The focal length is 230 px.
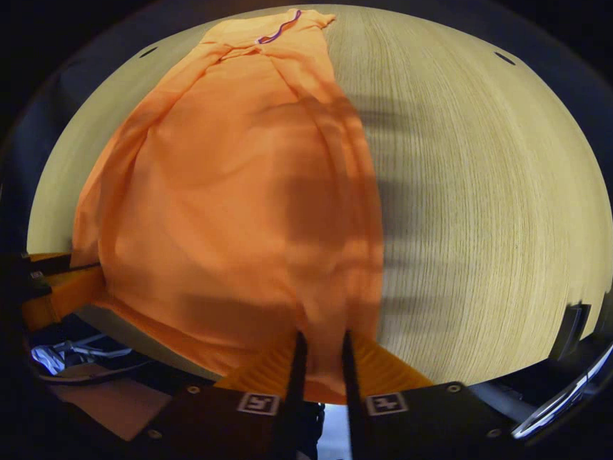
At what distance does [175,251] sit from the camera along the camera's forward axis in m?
0.151

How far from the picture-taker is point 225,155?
157 mm

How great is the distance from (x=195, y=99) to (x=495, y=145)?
0.954 feet

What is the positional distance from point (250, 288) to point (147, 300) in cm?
9.9

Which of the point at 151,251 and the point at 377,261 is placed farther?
the point at 151,251

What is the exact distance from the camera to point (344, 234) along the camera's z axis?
0.135m

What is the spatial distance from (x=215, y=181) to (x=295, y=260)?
88 millimetres

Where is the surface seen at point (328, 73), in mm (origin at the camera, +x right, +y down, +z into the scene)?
(17, -159, 159)

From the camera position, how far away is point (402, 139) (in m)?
0.151

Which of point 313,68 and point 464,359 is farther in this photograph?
point 313,68

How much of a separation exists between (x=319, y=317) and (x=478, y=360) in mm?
149

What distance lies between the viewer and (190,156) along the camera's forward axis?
161 millimetres

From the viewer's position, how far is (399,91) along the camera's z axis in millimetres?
162

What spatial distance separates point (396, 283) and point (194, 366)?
190mm

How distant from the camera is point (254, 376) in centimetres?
7.9

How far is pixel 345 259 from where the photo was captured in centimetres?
13.3

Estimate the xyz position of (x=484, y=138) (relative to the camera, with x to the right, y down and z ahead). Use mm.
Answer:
(158, -98, 145)

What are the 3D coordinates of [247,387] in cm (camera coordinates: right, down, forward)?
(-2.6, 7.2, 7.0)

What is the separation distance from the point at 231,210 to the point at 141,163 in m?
0.120

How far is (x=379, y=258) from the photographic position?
131 millimetres
